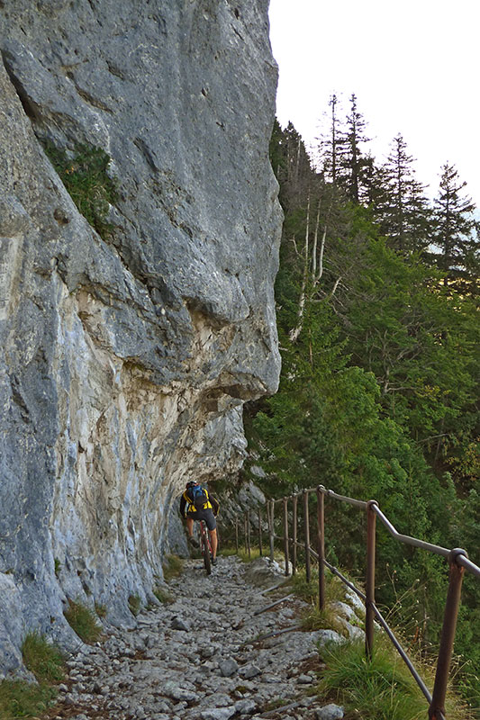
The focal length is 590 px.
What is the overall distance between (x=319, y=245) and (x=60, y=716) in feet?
91.9

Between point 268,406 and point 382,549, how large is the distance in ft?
30.9

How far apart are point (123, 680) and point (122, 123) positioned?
22.5 feet

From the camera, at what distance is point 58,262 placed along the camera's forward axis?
6.16 metres

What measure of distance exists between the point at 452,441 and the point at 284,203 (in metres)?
15.2

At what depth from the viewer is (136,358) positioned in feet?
27.5

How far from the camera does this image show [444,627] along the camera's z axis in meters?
2.42

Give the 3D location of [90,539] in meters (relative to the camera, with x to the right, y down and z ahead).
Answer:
(-1.73, 2.08, 6.82)

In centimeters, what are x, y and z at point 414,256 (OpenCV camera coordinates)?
(988, -588, 3334)

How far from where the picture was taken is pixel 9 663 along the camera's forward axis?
13.7 ft

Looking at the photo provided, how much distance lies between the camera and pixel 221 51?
10555 mm

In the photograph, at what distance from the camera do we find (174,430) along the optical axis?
11.7 metres

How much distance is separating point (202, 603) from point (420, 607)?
7.40 metres

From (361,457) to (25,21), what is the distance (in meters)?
14.1

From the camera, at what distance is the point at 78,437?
268 inches

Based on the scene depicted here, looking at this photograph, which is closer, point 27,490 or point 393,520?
point 27,490

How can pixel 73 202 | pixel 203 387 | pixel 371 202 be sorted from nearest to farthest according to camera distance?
pixel 73 202, pixel 203 387, pixel 371 202

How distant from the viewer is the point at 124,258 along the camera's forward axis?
26.2 ft

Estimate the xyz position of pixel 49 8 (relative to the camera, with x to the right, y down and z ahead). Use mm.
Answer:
(-2311, -4256, 7133)

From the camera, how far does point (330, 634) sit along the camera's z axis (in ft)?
16.1

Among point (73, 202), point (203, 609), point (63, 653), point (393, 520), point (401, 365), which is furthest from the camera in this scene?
point (401, 365)

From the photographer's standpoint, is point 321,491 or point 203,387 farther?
point 203,387

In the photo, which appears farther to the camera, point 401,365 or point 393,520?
point 401,365
